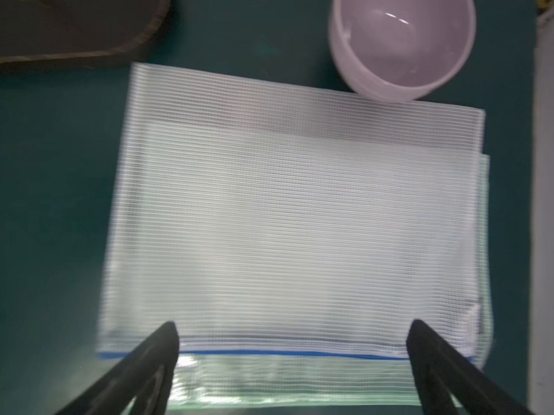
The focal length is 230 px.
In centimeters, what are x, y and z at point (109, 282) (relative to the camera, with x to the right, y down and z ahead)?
(-15.6, 6.5, 22.5)

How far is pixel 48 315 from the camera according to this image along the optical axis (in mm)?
222

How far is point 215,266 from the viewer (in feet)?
0.752

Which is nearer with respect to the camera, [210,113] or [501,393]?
[501,393]

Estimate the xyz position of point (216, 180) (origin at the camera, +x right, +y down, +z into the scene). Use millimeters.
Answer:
(-59, -25, 233)

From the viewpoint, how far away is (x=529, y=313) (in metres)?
0.244

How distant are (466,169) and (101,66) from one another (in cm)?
38.7

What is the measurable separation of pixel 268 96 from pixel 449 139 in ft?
0.659

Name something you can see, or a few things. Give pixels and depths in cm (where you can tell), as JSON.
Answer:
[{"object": "bowl", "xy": [401, 47], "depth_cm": 23.2}, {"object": "pale green mesh bag", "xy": [275, 381]}, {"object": "document bag", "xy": [292, 215], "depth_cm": 23.5}]

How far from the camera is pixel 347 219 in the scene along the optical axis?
238 millimetres

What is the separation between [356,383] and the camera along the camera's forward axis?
23.5 cm

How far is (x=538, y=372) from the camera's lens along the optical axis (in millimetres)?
238

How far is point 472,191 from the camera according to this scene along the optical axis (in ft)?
0.808

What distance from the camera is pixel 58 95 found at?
9.04 inches

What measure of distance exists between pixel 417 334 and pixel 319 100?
0.715 feet

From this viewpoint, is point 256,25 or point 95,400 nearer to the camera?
point 95,400

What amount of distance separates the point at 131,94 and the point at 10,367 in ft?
0.842
